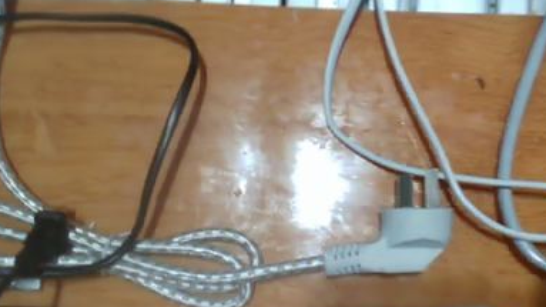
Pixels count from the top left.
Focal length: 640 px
What distance is the loose white plug at (404, 243) from the camera at (inches)? A rough figure will do.
Answer: 12
Tell me the distance from the viewpoint to the spot at pixel (426, 160). (in inches) A rough figure will do.
Answer: 13
Please report the distance between the lens and the spot at pixel (311, 63). (in inches) A rough figure will do.
Answer: 14
How far away from the viewer does the spot at pixel (238, 236) sit (inches)? A rough figure will do.
Answer: 13
For this image, determine the depth of the spot at pixel (505, 57). (in inches) A rough figure will do.
Answer: 14
how far away is the spot at pixel (181, 39) from the camera in this shot
(in inches) A rough figure will do.
Answer: 14
Depth reading at the spot at pixel (474, 194) (inches)? A rough figure will do.
Answer: 13
Give me the depth of the spot at pixel (183, 83). (in inches) A rough figure will do.
Answer: 13
